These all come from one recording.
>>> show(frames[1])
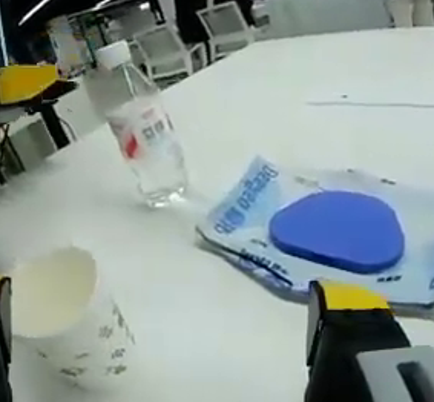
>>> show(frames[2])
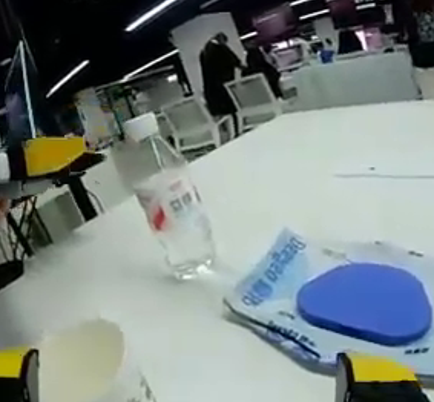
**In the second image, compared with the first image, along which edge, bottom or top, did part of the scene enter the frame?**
top

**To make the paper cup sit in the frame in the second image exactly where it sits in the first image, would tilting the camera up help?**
no

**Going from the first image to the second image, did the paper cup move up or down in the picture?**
down

